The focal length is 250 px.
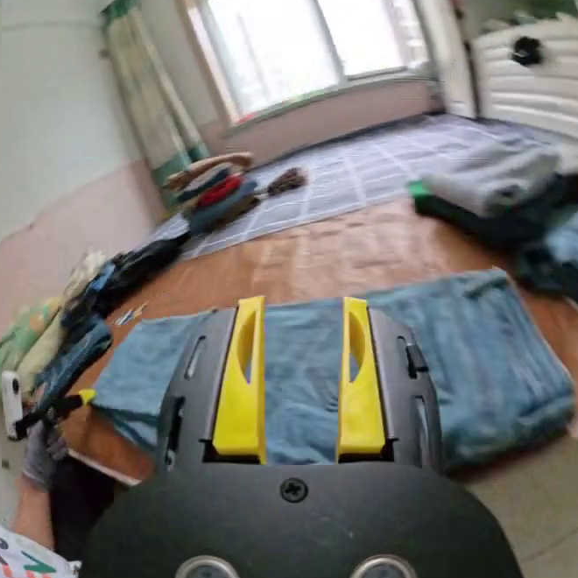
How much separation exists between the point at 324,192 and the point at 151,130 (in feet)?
8.737

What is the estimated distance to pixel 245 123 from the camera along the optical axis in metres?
2.688

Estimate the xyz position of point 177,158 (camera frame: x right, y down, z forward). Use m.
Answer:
(-1.370, -1.584, 2.642)

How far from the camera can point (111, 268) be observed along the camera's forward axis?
139.8cm

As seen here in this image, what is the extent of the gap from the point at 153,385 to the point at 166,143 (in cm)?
306.7

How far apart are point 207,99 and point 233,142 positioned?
2.254 feet

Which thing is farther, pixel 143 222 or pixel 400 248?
pixel 143 222

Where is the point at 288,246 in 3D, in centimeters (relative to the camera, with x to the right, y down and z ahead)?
(-0.3, -16.1, 93.1)

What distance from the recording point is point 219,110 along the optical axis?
2.623 metres

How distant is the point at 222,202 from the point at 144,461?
1327 millimetres

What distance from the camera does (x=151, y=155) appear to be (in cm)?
268.2

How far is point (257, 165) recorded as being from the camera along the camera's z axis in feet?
9.413

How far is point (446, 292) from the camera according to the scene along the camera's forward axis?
1.396 feet

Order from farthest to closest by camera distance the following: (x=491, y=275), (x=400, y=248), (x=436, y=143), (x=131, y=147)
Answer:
(x=131, y=147) > (x=436, y=143) > (x=400, y=248) > (x=491, y=275)

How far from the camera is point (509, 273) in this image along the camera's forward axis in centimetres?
42.8

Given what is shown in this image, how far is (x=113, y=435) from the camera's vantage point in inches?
19.40

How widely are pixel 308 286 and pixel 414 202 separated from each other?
47.9cm

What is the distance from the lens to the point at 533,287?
36.4 centimetres

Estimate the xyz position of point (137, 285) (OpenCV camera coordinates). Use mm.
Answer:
(-856, -29, 1271)

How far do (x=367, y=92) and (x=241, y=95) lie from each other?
1.650 metres

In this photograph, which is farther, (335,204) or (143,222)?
(143,222)

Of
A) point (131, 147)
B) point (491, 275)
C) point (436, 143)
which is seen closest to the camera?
point (491, 275)
